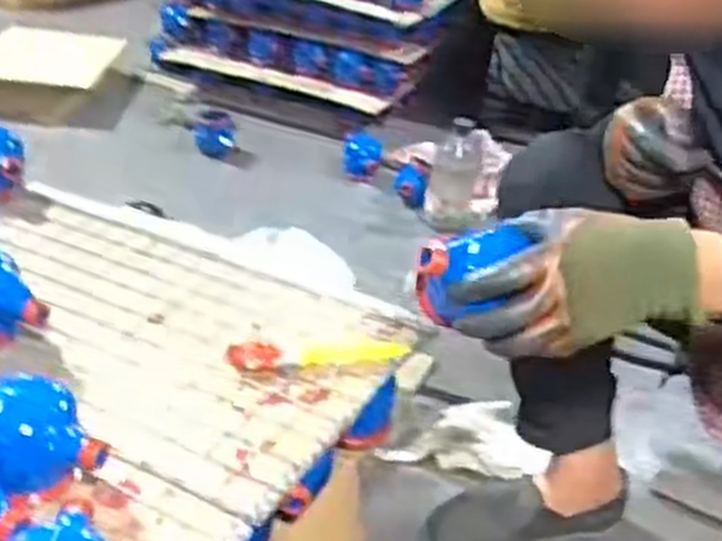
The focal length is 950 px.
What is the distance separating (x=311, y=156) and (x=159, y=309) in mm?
1143

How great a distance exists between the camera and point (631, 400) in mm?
1412

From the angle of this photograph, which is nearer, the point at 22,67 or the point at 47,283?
the point at 47,283

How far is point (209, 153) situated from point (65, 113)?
0.365 m

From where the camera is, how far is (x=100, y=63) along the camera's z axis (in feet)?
7.375

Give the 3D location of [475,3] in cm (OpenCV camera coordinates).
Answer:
(28.0, -65.6, 232.0)

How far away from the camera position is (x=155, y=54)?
2393 mm

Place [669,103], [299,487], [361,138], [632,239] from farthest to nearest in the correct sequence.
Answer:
1. [361,138]
2. [669,103]
3. [299,487]
4. [632,239]

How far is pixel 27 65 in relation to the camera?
7.291 ft

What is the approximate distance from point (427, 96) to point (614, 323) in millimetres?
1786

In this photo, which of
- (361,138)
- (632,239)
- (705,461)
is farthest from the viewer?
(361,138)

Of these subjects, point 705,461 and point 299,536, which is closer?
point 299,536

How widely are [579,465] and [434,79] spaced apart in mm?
1466

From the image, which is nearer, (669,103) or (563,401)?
(669,103)

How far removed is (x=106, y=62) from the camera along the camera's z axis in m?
2.231

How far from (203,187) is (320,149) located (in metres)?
0.274

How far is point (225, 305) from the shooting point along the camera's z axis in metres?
1.030

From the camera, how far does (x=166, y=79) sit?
237.2 centimetres

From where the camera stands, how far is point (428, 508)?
1141 mm

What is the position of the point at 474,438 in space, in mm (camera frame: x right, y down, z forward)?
(157, 233, 1312)

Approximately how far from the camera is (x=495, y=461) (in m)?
1.279

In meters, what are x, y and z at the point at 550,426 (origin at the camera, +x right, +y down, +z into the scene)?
(0.229, 0.188, 1.147)

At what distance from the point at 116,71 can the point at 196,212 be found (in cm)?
55.8
